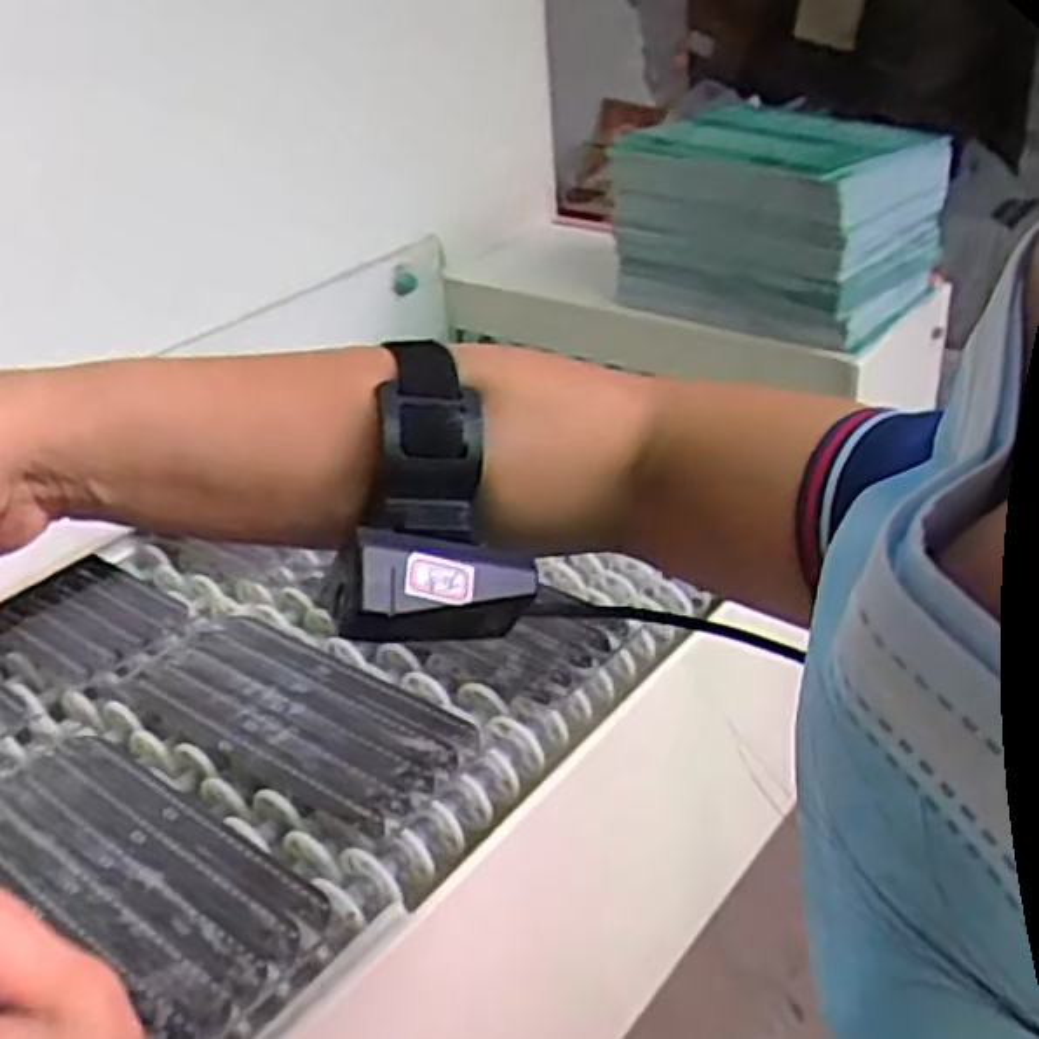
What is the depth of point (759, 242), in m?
0.783
